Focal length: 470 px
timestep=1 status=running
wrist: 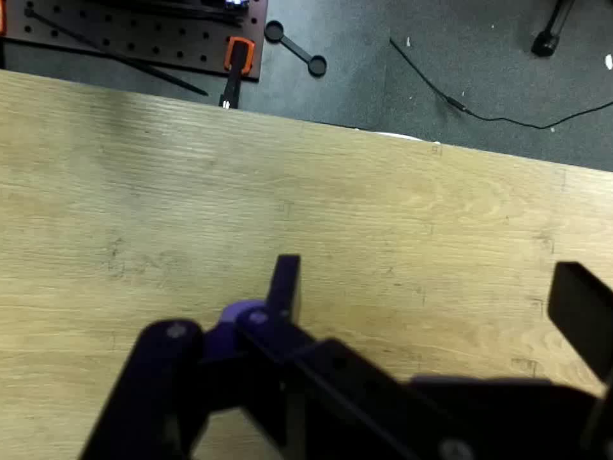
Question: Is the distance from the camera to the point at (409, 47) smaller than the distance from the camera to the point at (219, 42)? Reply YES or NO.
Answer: NO

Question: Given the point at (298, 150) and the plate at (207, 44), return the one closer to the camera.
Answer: point at (298, 150)

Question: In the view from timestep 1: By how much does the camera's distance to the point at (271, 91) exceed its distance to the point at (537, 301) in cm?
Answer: 71.0

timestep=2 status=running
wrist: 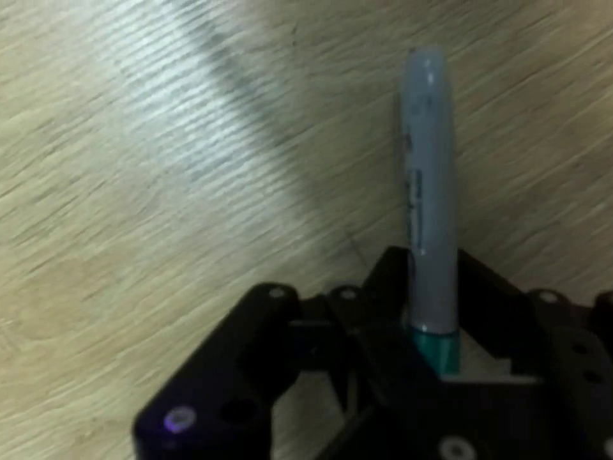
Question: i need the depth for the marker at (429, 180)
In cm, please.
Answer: 14.6

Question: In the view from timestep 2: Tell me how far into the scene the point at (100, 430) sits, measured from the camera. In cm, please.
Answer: 16.8

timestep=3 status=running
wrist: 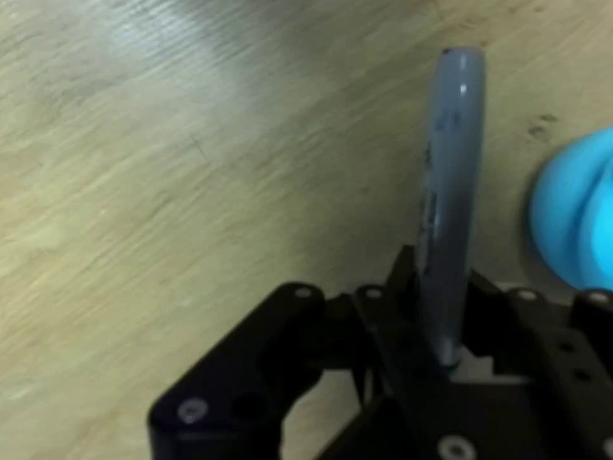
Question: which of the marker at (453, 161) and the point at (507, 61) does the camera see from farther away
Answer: point at (507, 61)

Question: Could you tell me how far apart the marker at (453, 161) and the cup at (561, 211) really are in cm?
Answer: 16.4

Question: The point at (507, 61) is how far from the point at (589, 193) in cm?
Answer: 8.9

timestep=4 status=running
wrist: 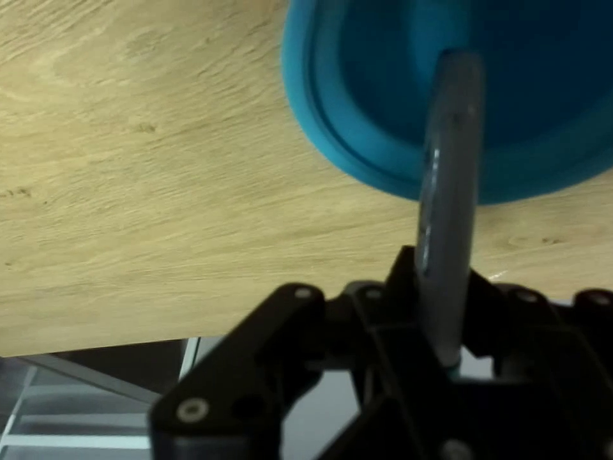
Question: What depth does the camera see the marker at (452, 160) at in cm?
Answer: 11.4

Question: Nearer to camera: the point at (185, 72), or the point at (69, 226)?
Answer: point at (185, 72)

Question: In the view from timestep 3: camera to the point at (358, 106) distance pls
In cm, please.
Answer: 26.3

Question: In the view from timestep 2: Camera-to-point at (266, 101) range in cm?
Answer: 16.9

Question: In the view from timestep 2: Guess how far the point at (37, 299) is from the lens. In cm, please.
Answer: 16.8

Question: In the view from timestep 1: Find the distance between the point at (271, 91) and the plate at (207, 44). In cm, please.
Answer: 18.9

